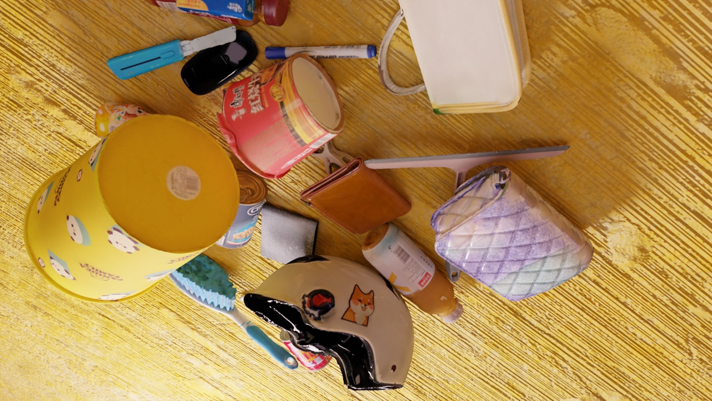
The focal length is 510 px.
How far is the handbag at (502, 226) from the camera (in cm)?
65.6
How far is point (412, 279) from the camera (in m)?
0.745
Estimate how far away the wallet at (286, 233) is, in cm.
85.0
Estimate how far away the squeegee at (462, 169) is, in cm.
71.0
